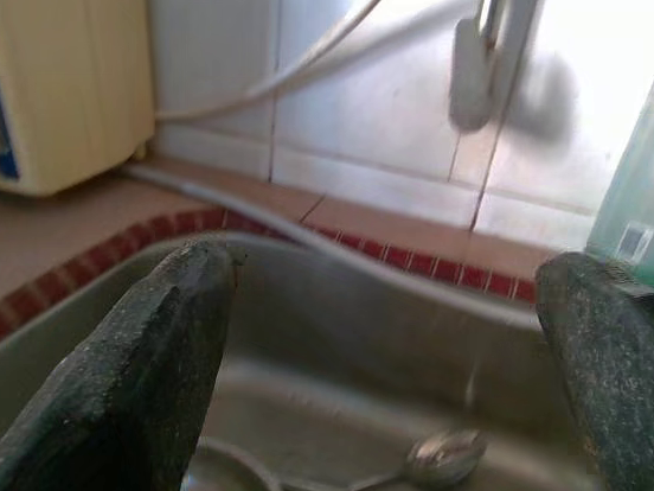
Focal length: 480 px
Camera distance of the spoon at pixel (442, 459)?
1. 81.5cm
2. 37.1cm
2
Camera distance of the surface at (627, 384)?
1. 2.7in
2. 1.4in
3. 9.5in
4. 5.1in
1
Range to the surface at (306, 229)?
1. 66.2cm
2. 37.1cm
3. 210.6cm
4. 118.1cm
2
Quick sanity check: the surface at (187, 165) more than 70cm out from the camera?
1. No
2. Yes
1
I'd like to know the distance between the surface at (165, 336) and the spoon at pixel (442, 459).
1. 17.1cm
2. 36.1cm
2
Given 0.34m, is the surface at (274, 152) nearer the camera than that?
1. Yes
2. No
2
